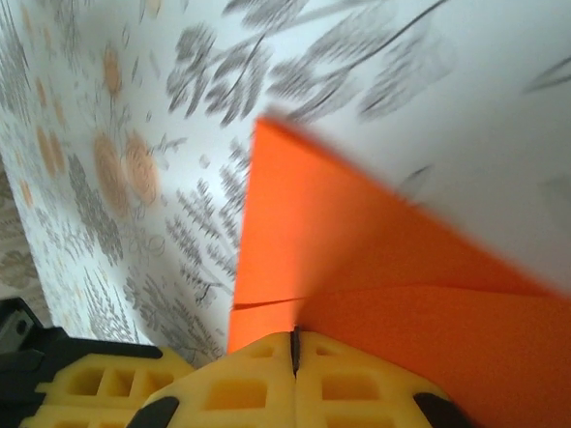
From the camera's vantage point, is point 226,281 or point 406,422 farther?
point 226,281

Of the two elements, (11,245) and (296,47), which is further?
(11,245)

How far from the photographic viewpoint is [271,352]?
0.266 feet

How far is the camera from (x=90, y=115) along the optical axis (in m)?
0.178

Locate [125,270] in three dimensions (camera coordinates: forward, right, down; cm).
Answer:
(20.3, -8.5, 3.0)

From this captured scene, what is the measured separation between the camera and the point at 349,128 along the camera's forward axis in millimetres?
67

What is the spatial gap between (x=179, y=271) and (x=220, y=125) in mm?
70

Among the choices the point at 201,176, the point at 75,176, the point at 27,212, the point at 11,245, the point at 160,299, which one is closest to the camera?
the point at 201,176

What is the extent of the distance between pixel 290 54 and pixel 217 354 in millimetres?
109

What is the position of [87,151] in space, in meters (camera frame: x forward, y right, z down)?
(0.197, -0.104, -0.033)

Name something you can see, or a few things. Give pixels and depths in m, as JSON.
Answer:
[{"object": "paper", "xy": [308, 238], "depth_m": 0.081}]

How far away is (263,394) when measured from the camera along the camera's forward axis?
0.234ft

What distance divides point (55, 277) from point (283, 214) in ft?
1.480

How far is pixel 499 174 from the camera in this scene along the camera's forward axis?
50 mm

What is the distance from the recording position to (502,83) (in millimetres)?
47

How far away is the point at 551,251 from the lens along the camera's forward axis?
0.157 feet

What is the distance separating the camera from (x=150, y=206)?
150 millimetres

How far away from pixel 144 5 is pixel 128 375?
0.409 feet
